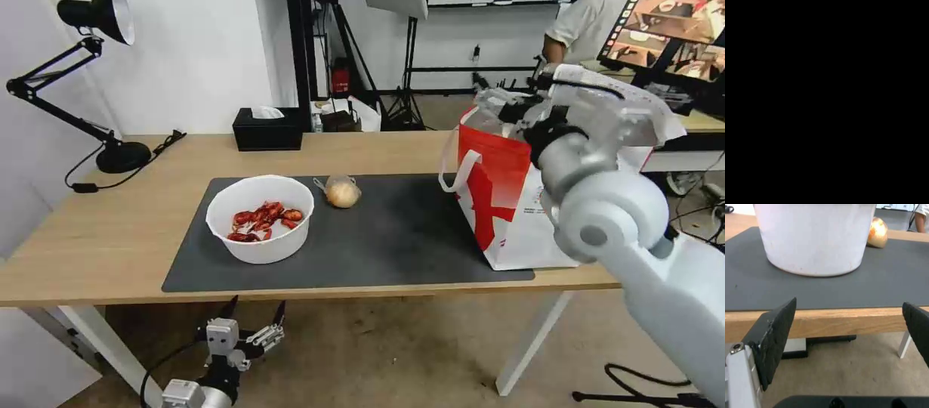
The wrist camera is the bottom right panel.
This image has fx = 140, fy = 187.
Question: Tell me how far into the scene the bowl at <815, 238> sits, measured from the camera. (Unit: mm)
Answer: 202 mm

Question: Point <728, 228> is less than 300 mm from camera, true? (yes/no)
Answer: no

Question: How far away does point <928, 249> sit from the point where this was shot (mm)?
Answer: 459 mm

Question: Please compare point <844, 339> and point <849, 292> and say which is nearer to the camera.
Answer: point <849, 292>

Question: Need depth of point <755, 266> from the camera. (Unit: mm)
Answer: 250 mm

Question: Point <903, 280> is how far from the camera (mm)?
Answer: 249 mm

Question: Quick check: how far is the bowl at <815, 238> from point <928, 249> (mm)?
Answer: 461 mm

